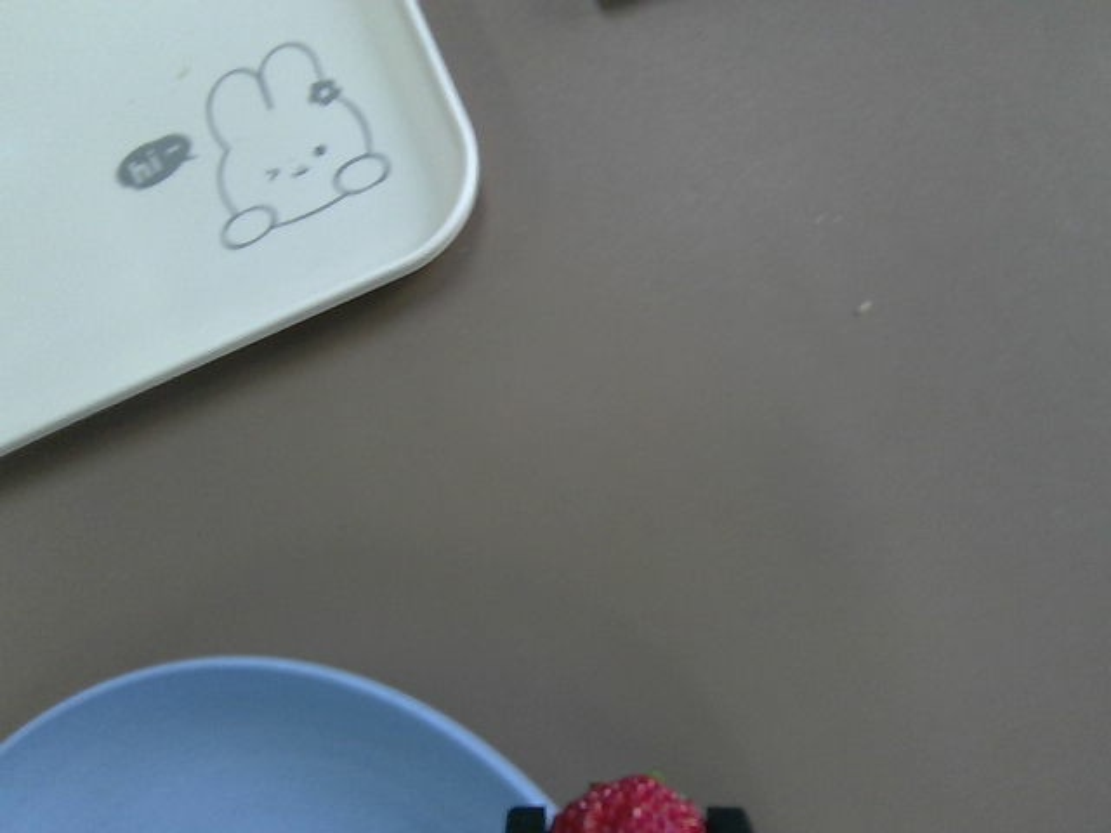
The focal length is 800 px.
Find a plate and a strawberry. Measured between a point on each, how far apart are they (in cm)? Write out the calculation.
Plate: pixel (230, 745), depth ≈ 21.6 cm
Strawberry: pixel (627, 806), depth ≈ 14.4 cm
Difference in the image plane ≈ 10.3 cm
Depth difference = 21.6 − 14.4 = 7.2 cm
Distance = √(difference in the image plane² + depth difference²) = √(10.3² + 7.2²) = 12.6 cm
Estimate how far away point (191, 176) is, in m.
0.266
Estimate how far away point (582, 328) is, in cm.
23.7
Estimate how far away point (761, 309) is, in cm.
22.9
